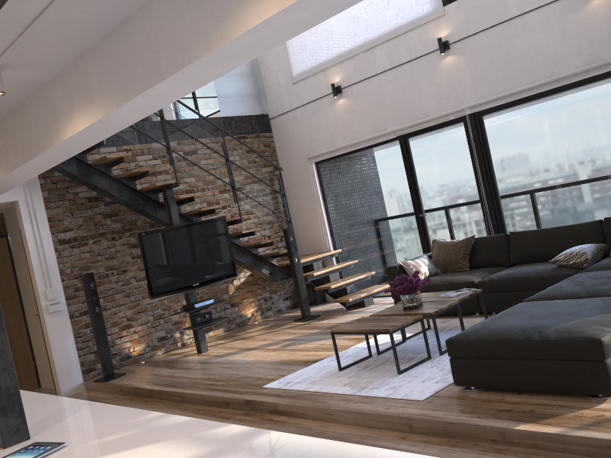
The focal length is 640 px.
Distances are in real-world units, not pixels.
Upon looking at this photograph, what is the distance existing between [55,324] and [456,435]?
16.6 ft

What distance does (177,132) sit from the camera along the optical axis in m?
7.39

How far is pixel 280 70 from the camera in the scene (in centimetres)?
934

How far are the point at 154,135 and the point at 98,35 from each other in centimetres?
330

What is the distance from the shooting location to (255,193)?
26.4 feet

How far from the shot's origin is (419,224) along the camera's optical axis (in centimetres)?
811

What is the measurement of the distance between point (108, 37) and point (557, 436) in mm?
3385

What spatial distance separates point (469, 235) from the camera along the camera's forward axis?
302 inches

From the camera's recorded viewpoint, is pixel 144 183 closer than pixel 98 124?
No

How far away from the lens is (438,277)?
22.0 feet

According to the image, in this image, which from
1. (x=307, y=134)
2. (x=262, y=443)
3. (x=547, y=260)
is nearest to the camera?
(x=262, y=443)

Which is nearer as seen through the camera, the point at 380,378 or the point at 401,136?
the point at 380,378

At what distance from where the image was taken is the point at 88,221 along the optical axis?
24.6ft

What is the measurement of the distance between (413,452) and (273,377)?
217 cm

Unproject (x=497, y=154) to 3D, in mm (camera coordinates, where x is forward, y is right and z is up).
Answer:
(7228, 2160, 832)

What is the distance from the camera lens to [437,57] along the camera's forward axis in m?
7.47

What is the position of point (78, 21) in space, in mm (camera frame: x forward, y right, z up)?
(3605, -1294, 1181)

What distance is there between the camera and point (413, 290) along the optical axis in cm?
534

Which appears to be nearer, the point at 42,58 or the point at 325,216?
the point at 42,58

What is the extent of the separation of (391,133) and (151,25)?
495 cm

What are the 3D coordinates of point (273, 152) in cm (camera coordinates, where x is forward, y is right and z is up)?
(965, -49, 117)

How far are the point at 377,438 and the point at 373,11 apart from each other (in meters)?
5.74

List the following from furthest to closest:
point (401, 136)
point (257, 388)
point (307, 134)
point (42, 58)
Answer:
point (307, 134) → point (401, 136) → point (257, 388) → point (42, 58)
